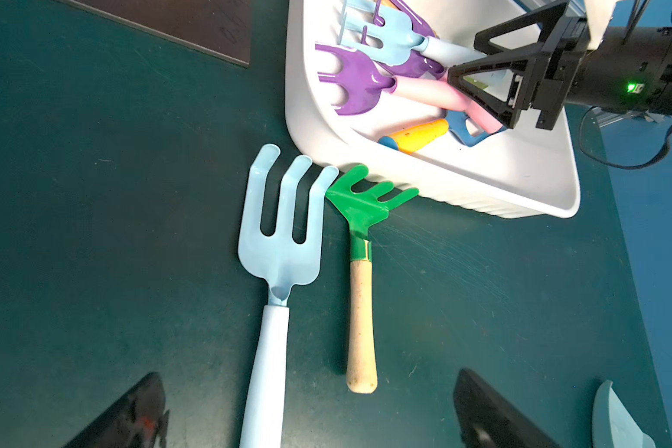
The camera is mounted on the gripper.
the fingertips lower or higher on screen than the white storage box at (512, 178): Lower.
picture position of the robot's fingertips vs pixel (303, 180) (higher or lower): Lower.
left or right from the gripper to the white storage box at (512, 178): Right.
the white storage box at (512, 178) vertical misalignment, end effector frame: Down: 5.2 cm.
